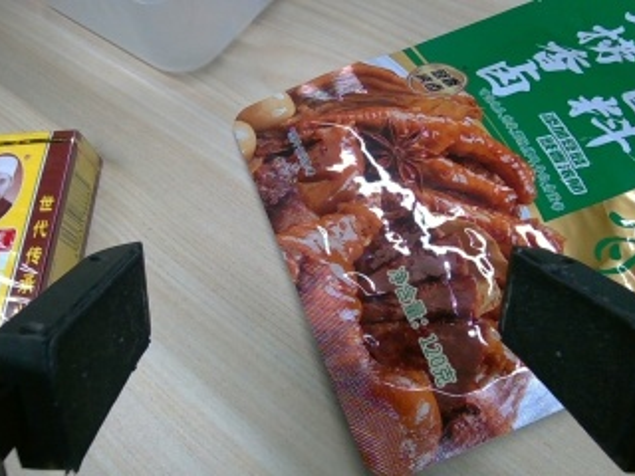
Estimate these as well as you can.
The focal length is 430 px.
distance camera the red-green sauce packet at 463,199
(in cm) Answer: 17.0
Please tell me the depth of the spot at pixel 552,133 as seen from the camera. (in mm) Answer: 181
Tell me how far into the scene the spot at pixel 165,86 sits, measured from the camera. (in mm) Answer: 211
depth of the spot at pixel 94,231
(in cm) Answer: 18.0
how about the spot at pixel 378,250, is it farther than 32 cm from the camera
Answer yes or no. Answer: No.
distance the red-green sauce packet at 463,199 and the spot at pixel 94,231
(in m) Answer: 0.153
